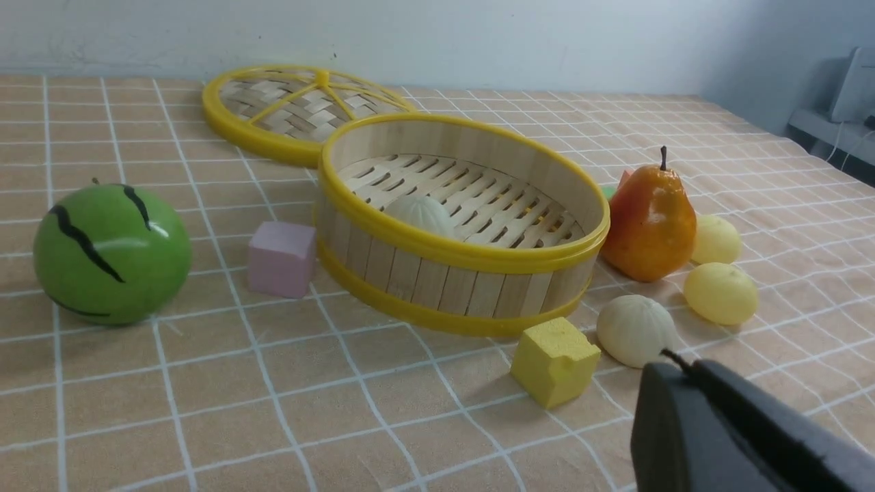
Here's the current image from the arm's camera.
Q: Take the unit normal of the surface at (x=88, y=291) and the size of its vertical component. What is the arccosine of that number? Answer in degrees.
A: 89°
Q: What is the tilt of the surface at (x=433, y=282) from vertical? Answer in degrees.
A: 2°
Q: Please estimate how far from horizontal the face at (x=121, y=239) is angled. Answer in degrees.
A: 44°
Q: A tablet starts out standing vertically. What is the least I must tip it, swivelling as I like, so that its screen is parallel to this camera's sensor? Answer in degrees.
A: 31°
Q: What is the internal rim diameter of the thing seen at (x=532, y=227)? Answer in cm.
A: 21.3 centimetres
